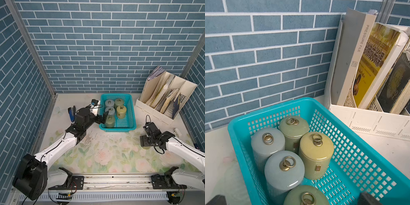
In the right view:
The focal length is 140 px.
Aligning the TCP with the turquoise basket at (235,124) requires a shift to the left.
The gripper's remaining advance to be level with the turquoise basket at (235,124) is 0.235 metres.
